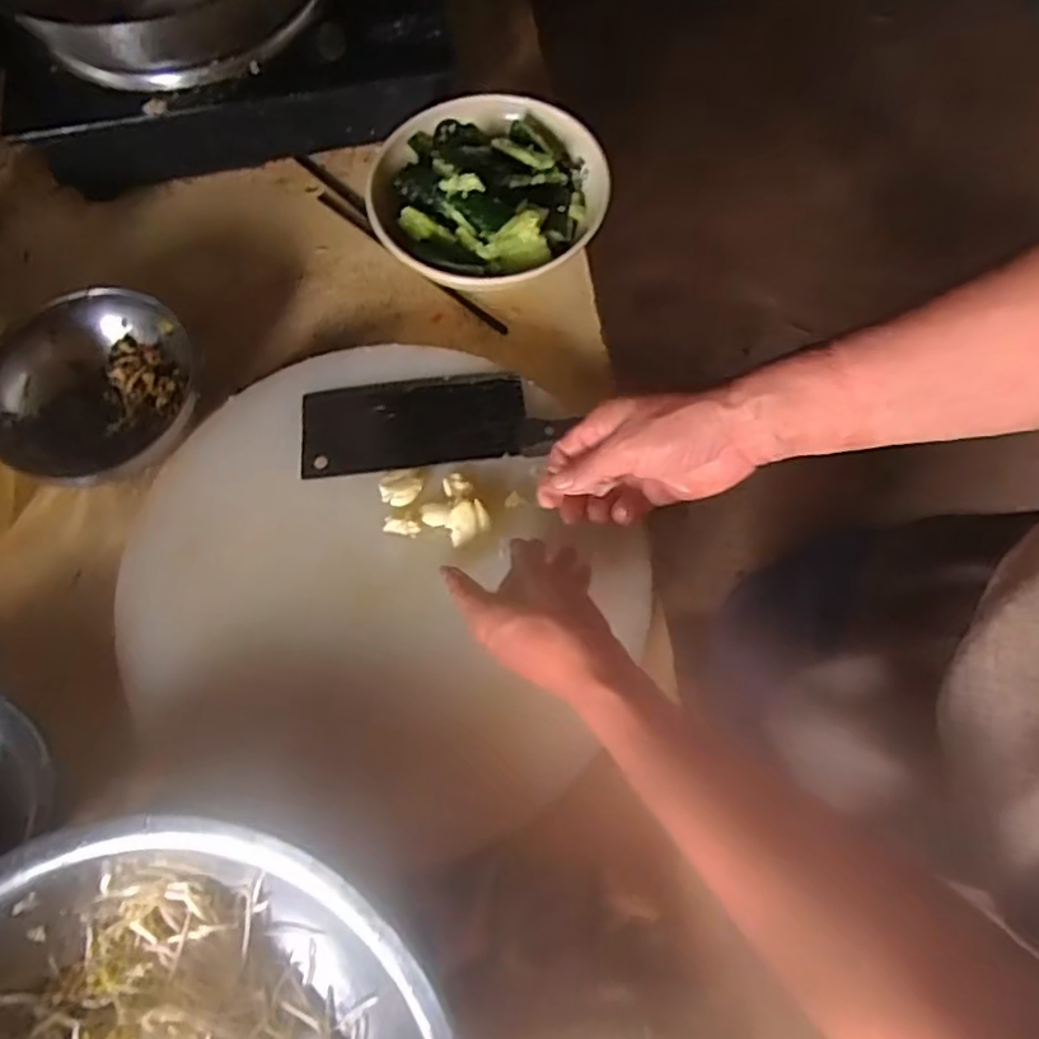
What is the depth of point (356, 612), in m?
0.512
